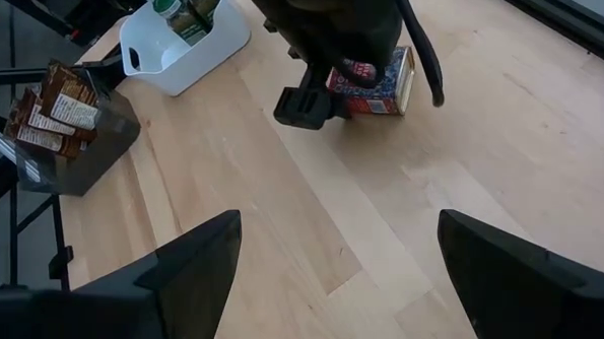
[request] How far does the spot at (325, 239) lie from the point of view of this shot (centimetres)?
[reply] 36.2 cm
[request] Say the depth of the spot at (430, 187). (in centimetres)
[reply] 32.9 cm
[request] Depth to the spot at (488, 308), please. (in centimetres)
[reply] 8.0 cm
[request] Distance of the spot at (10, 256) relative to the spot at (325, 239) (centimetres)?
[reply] 263.4 cm
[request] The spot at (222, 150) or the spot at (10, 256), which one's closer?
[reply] The spot at (222, 150)
